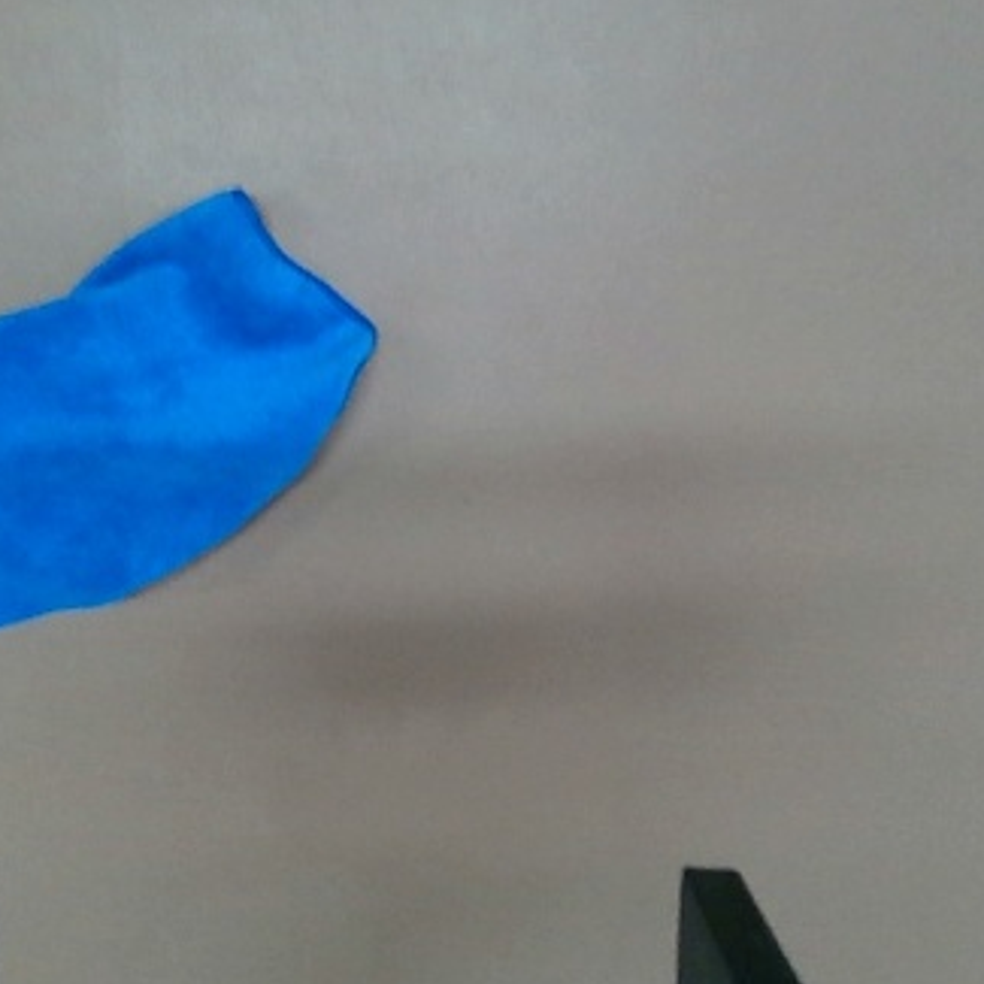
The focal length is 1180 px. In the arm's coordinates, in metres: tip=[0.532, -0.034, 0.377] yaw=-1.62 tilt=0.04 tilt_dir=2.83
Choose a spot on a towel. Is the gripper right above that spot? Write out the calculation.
Towel: pixel (52, 437)
Where the gripper would land: (400, 464)
Offset right in the picture ≈ -0.156 m
Offset up in the picture ≈ 0.015 m
Picture right, in the arm's axes = (cos(yaw), sin(yaw)) = (cos(-1.62), sin(-1.62)) = (-0.049, -0.999)
Picture up, in the arm's axes = (-sin(yaw), cos(yaw)) = (0.999, -0.049)
Move = offset right × picture right + offset up × picture up = -0.156 × (-0.049, -0.999) + 0.015 × (0.999, -0.049) = (0.023, 0.155) m
Target = tip + move = (0.532, -0.034) + (0.023, 0.155) = (0.555, 0.121) m
Distance to move = √(0.023² + 0.155²) = 0.157 m
Lined up (within 0.02 m)? 0.157 ≥ 0.02, so no
